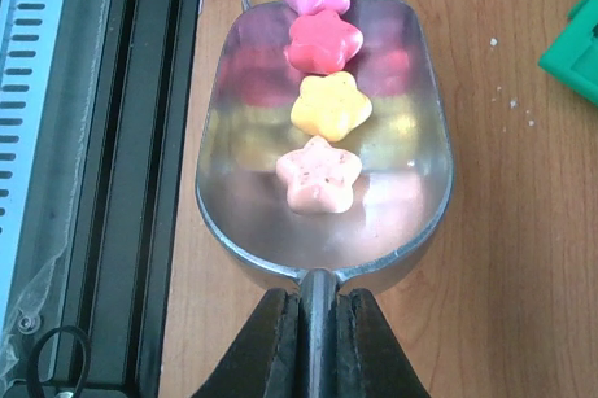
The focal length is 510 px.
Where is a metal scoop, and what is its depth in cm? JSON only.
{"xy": [367, 245], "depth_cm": 11.1}
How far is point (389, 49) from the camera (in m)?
0.14
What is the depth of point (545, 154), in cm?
29.9
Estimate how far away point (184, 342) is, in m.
0.28
